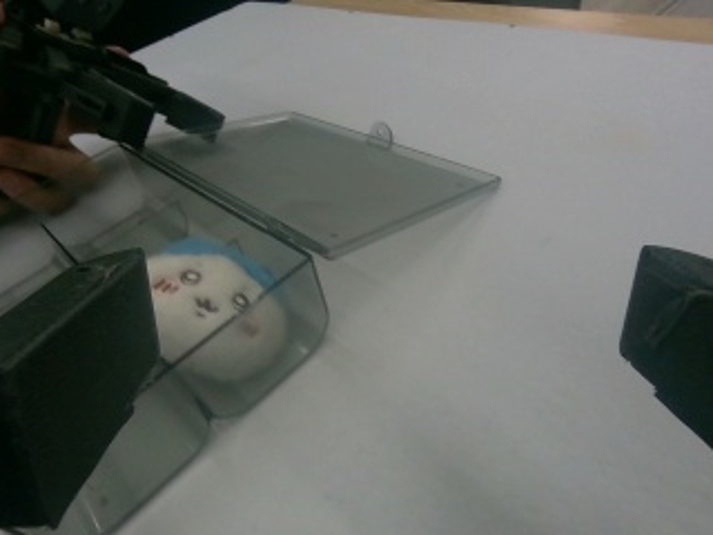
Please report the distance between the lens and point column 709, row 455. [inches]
5.7 inches

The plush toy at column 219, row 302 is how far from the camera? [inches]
7.1 inches

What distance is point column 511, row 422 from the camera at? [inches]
6.5 inches

